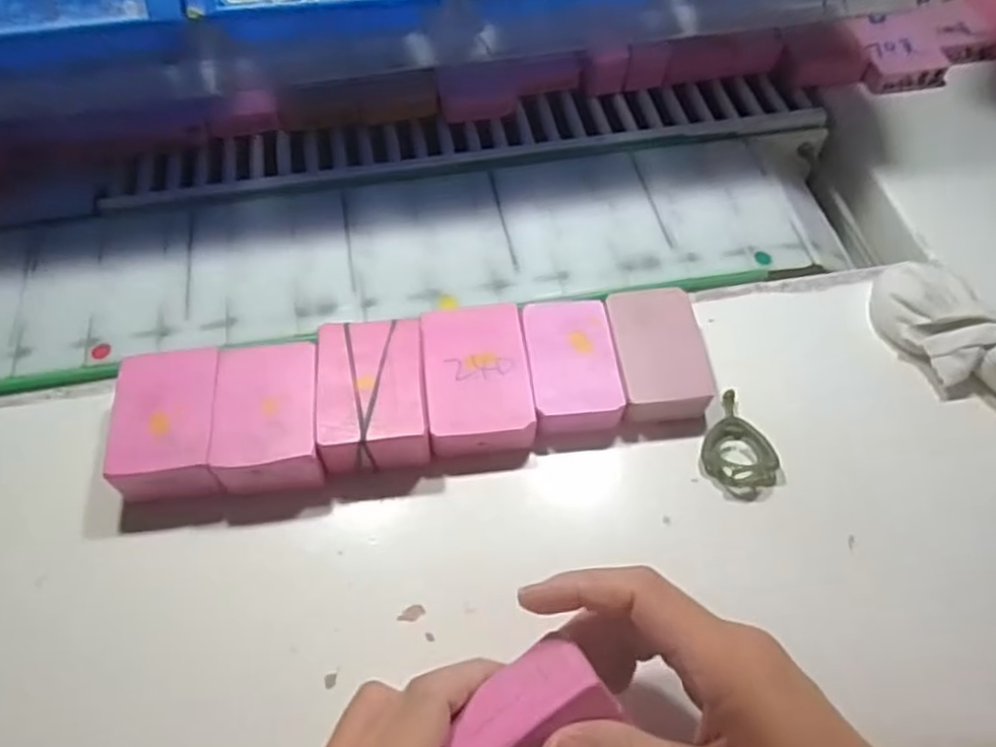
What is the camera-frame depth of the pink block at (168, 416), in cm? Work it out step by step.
Opposite edges: (162, 352), (162, 498)
Physical size across the line of sight ≈ 7.3 cm
Size in the image = 498 - 352 = 146 px
Focal length ≈ 720 px
Depth = focal length × physical size / size in the image = 720 × 7.3 / 146 = 36.0 cm
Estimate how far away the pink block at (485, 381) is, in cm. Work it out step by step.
Opposite edges: (469, 307), (486, 452)
Physical size across the line of sight ≈ 7.6 cm
Size in the image = √((486 - 469)² + (452 - 307)²) = 146 px
Depth = focal length × physical size / size in the image = 720 × 7.6 / 146 = 37.5 cm
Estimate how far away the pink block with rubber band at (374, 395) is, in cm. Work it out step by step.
Opposite edges: (373, 321), (373, 467)
Physical size across the line of sight ≈ 7.5 cm
Size in the image = 467 - 321 = 146 px
Depth = focal length × physical size / size in the image = 720 × 7.5 / 146 = 37.0 cm
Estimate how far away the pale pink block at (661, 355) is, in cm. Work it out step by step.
Opposite edges: (651, 289), (674, 421)
Physical size across the line of sight ≈ 7.1 cm
Size in the image = √((674 - 651)² + (421 - 289)²) = 134 px
Depth = focal length × physical size / size in the image = 720 × 7.1 / 134 = 38.1 cm
